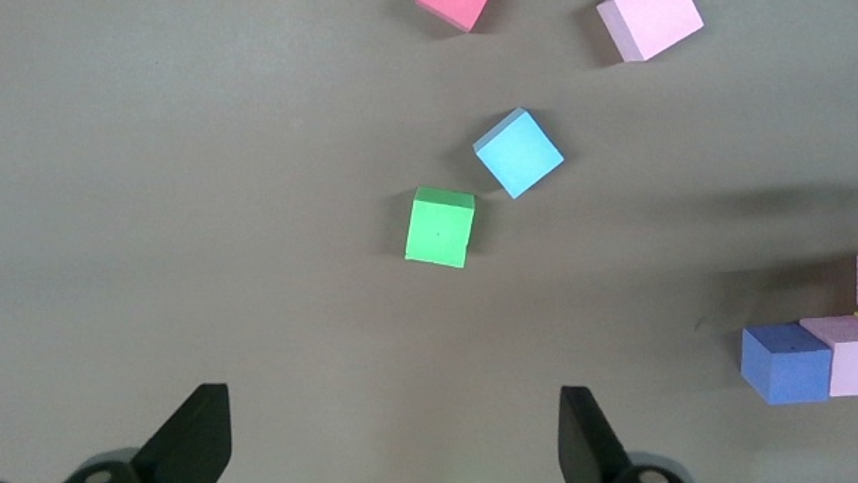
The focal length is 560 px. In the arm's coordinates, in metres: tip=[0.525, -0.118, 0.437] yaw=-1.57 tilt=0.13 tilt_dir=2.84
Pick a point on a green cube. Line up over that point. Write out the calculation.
Green cube: at (442, 214)
Going straight down, the gripper lands at: (435, 178)
Error right in the image ≈ 0.008 m
Error up in the image ≈ -0.026 m
Image right, in the arm's axes = (cos(yaw), sin(yaw)) = (cos(-1.57), sin(-1.57)) = (0.001, -1.000)
Image up, in the arm's axes = (-sin(yaw), cos(yaw)) = (1.000, 0.001)
Move = error right × image right + error up × image up = 0.008 × (0.001, -1.000) + (-0.026) × (1.000, 0.001) = (-0.026, -0.008) m
Target = tip + move = (0.525, -0.118) + (-0.026, -0.008) = (0.499, -0.126) m
Distance to move = √((-0.026)² + (-0.008)²) = 0.027 m
Already lined up (within 0.02 m)? 0.027 ≥ 0.02, so no
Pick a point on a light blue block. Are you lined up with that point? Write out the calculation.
Light blue block: at (516, 149)
Going straight down, the gripper lands at: (435, 178)
Error right in the image ≈ 0.078 m
Error up in the image ≈ 0.036 m
Image right, in the arm's axes = (cos(yaw), sin(yaw)) = (cos(-1.57), sin(-1.57)) = (0.001, -1.000)
Image up, in the arm's axes = (-sin(yaw), cos(yaw)) = (1.000, 0.001)
Move = error right × image right + error up × image up = 0.078 × (0.001, -1.000) + 0.036 × (1.000, 0.001) = (0.036, -0.078) m
Target = tip + move = (0.525, -0.118) + (0.036, -0.078) = (0.561, -0.196) m
Distance to move = √(0.036² + (-0.078)²) = 0.086 m
Lined up (within 0.02 m)? 0.086 ≥ 0.02, so no
